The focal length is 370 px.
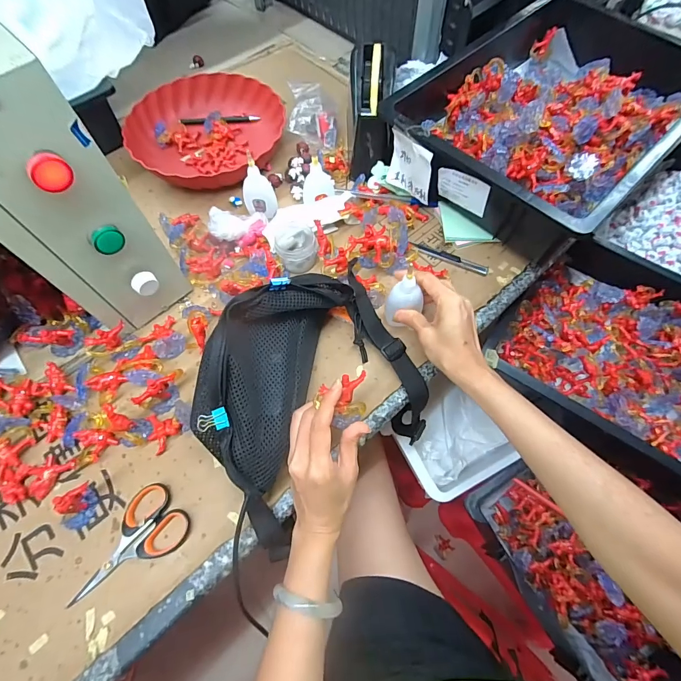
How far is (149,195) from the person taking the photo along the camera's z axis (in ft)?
1.878

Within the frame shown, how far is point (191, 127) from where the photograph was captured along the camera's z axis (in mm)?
644

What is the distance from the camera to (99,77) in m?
0.540

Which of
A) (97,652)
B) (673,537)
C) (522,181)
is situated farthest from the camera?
(522,181)

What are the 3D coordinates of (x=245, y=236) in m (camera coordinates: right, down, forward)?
(-0.131, -0.143, 0.509)

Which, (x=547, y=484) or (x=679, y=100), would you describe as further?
(x=679, y=100)

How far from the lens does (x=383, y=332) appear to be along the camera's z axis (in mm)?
445

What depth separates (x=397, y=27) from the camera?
661 mm

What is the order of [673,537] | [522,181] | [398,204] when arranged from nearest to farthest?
1. [673,537]
2. [522,181]
3. [398,204]

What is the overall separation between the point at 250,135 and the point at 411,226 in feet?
1.111

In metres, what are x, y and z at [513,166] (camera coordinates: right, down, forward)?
(0.223, -0.224, 0.475)

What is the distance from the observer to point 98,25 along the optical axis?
0.493 m

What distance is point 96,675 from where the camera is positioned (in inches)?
13.16

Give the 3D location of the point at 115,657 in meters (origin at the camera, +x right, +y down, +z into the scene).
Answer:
(-0.207, 0.292, 0.341)

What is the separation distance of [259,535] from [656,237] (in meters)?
1.001

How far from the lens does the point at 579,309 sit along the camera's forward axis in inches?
23.81

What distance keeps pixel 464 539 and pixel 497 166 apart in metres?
0.944

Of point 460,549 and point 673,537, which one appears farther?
point 460,549

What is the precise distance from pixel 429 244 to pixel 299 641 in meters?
0.478

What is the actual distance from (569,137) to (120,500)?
0.699m

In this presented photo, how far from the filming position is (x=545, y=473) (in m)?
0.336

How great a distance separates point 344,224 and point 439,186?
5.58 inches

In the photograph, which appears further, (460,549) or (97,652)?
(460,549)
